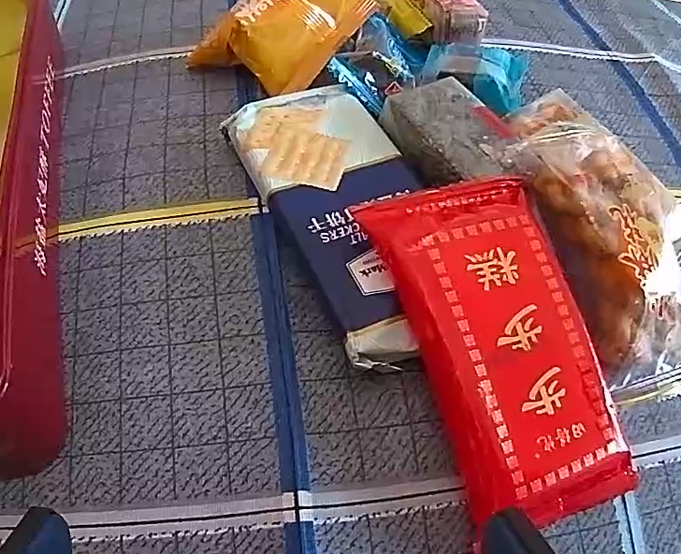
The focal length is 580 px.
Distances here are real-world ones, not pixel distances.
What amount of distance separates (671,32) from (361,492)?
0.375 meters

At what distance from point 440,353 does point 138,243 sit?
0.113 m

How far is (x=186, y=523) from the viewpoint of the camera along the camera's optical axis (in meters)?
0.146

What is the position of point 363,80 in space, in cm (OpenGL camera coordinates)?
(1.1, 8.1, -22.8)

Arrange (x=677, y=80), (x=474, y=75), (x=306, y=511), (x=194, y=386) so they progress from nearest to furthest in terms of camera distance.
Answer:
(x=306, y=511), (x=194, y=386), (x=474, y=75), (x=677, y=80)

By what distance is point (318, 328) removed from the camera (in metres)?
0.183

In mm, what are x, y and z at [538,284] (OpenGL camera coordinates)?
(60, -1, -169)

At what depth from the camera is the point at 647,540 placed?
0.151m

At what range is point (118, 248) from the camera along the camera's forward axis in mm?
196

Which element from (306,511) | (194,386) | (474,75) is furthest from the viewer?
(474,75)

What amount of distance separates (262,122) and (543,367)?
13.3cm

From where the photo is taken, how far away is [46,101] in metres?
0.209

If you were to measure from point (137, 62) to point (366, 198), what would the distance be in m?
0.150

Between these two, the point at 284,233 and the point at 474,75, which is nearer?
the point at 284,233

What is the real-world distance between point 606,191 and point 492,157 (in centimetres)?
4.2

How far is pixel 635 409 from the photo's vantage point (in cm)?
17.7

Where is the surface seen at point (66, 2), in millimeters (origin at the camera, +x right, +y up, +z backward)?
(-162, 177, -300)

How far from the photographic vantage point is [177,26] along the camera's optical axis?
0.913ft

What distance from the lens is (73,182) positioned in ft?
0.701

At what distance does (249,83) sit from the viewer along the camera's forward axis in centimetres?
25.1

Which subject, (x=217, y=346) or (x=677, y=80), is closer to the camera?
(x=217, y=346)

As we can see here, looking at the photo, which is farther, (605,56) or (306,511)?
(605,56)

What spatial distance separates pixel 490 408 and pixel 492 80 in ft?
0.465
